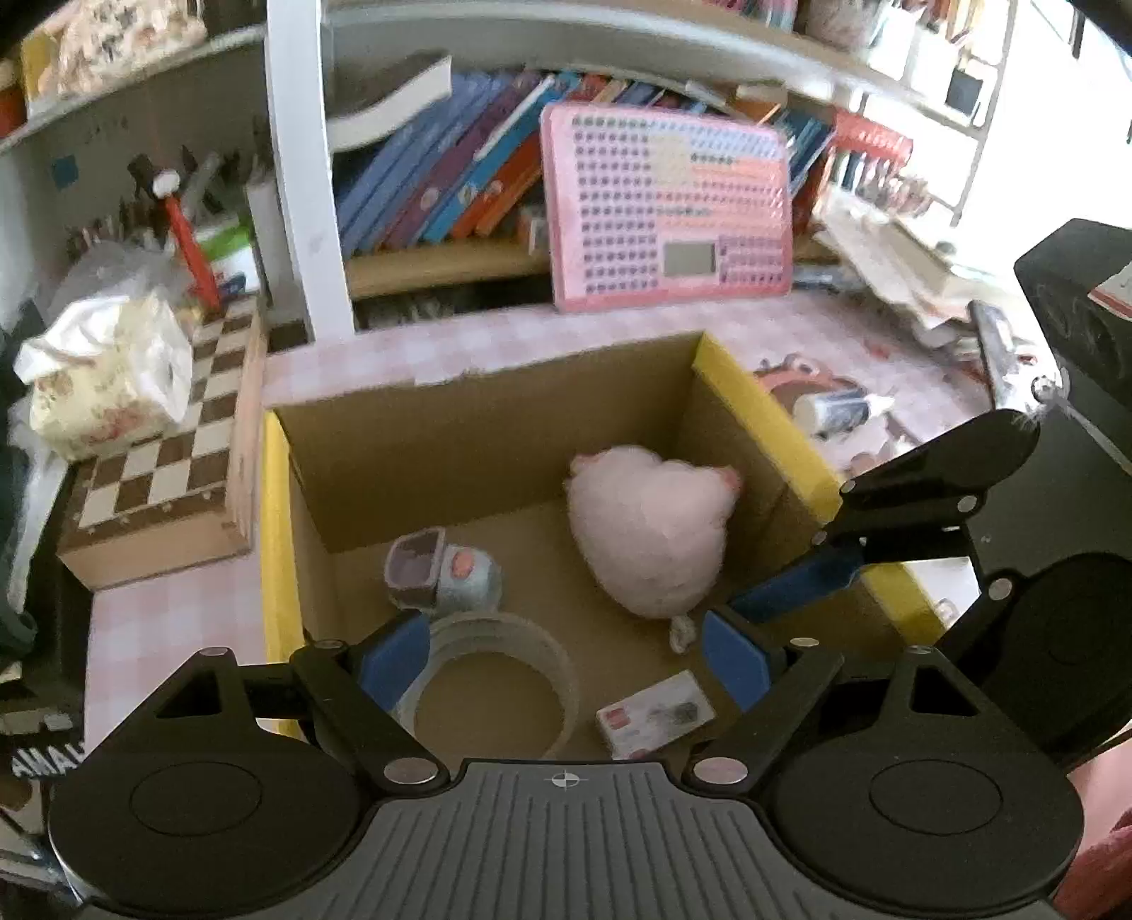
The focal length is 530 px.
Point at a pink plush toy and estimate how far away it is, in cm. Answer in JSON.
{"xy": [651, 531], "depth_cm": 24.8}
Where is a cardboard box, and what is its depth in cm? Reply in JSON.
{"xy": [489, 453], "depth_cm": 28.6}
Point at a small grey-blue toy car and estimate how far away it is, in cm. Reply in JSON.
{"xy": [443, 570], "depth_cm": 25.7}
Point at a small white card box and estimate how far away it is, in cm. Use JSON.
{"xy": [657, 715], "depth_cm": 24.2}
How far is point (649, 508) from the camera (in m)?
0.252
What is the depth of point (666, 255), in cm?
51.7
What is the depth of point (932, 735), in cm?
5.7
